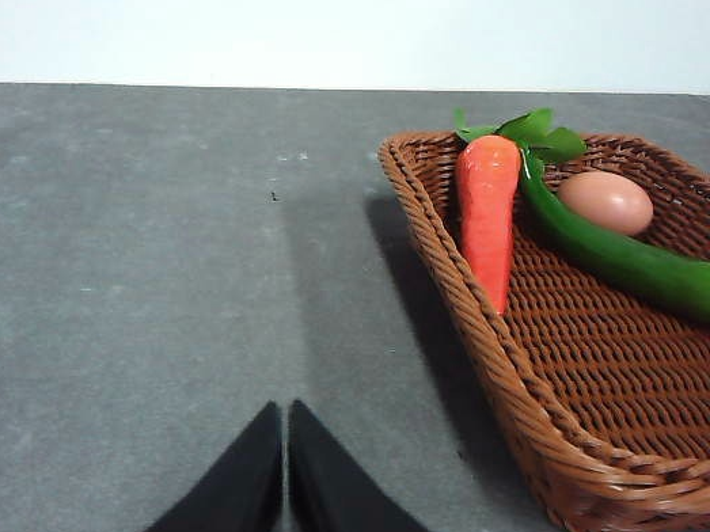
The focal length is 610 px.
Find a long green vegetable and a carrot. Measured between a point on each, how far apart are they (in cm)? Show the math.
Long green vegetable: pixel (622, 259), depth ≈ 34.8 cm
Carrot: pixel (492, 215), depth ≈ 35.1 cm
Offset across the image ≈ 7.6 cm
Depth offset = 35.1 - 34.8 = 0.3 cm
Total distance = sqrt(offset across the image^2 + depth offset^2) = sqrt(7.6^2 + 0.3^2) = 7.6 cm
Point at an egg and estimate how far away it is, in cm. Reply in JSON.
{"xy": [604, 202], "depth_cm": 38.8}
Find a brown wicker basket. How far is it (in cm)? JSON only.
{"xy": [602, 406], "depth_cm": 27.8}
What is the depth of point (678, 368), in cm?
30.2
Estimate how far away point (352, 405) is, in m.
0.290
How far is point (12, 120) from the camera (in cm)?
59.7
